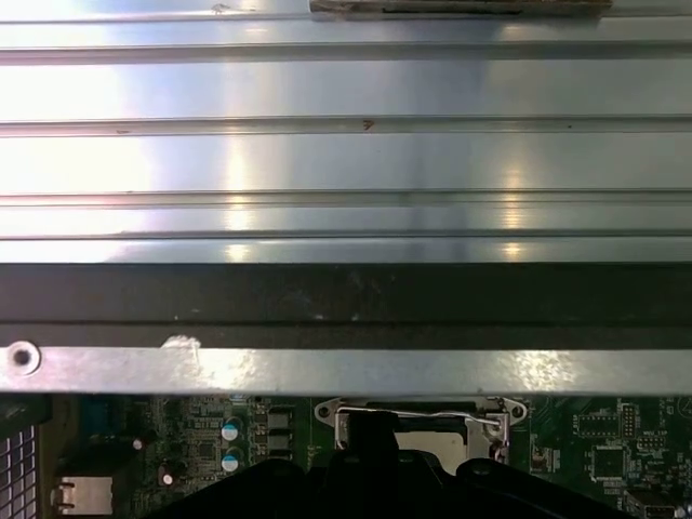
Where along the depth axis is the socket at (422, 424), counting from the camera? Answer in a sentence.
Seen from the camera, the socket at (422, 424) lies at a depth of 0.207 m.
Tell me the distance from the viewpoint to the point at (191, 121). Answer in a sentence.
The depth of the point at (191, 121) is 0.236 m.
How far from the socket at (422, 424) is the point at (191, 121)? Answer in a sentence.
Measured point to point, the point at (191, 121) and the socket at (422, 424) are 0.201 m apart.
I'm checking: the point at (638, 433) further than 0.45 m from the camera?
No
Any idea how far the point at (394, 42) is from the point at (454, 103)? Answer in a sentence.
The actual distance between the point at (394, 42) and the point at (454, 103) is close to 0.047 m.
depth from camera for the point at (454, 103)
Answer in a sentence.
Along the camera's viewing axis, the point at (454, 103) is 0.235 m out.
